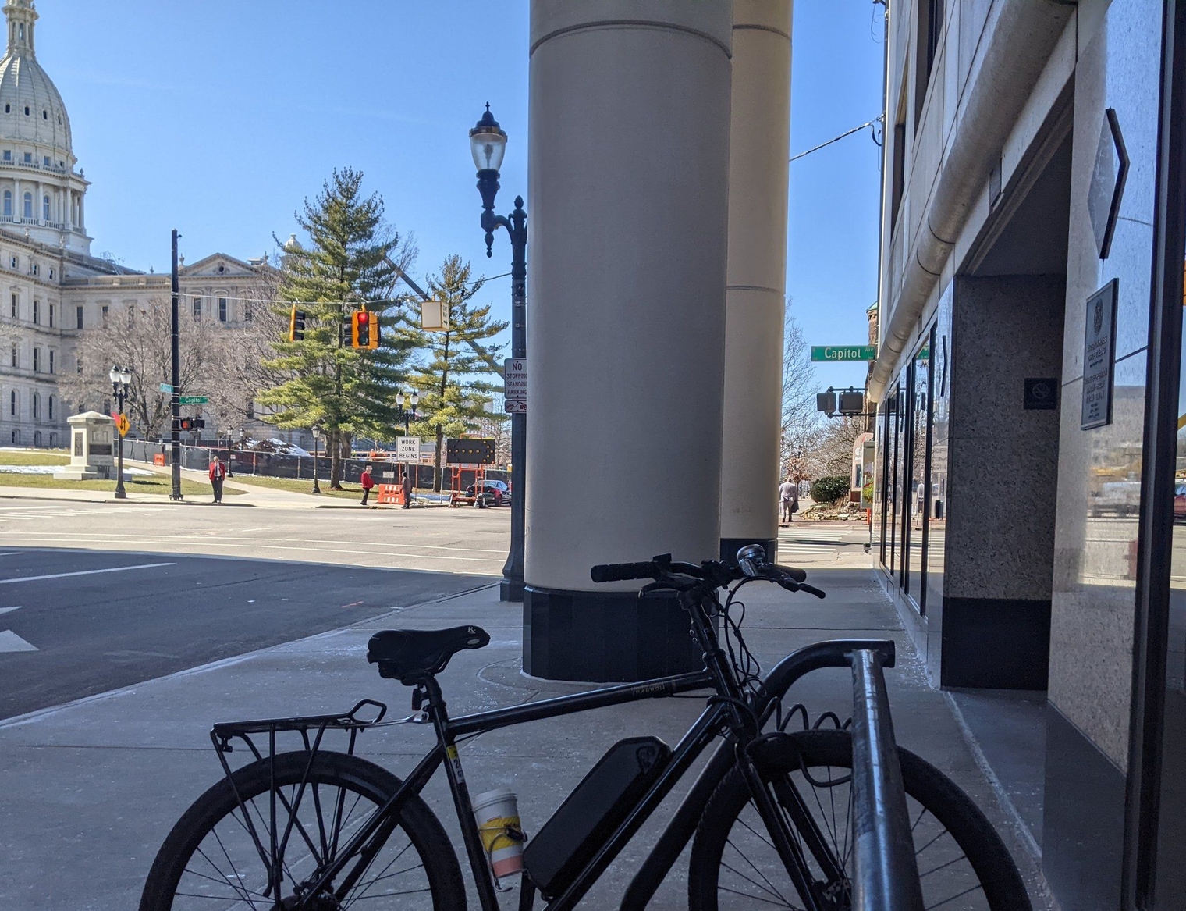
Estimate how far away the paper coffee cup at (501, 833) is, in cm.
271.1
